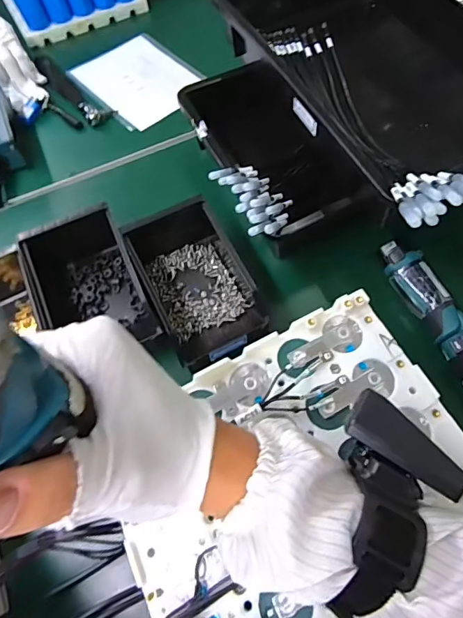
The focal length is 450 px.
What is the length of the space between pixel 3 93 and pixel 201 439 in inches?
28.04

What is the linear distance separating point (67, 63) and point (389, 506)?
0.817 meters

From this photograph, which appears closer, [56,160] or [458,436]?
[458,436]

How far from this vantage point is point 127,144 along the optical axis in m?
0.668

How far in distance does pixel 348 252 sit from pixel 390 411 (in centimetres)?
30.8

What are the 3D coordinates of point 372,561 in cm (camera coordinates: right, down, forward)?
(6.8, 11.7, 22.6)

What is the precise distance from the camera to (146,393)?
0.205 meters

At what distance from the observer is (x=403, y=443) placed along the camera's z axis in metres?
0.261

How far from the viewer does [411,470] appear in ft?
0.830

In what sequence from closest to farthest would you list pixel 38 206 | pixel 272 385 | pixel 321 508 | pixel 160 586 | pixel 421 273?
pixel 321 508 < pixel 160 586 < pixel 272 385 < pixel 421 273 < pixel 38 206

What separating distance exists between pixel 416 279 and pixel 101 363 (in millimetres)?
399

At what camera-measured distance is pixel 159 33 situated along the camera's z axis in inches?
30.31

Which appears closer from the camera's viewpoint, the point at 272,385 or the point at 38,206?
the point at 272,385

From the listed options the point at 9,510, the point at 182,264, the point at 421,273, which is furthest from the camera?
the point at 182,264

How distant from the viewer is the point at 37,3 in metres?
0.741

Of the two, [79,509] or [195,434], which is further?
[195,434]

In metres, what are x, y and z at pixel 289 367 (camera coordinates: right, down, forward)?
(0.046, 0.043, 0.349)

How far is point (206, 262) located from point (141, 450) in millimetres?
386

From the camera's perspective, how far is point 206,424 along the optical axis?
0.777 feet

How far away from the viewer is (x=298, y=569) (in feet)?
0.679

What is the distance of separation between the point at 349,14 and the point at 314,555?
0.738 meters

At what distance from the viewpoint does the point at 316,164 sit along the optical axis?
60.9cm

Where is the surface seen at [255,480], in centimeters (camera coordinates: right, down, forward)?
(1.3, 8.0, 22.8)
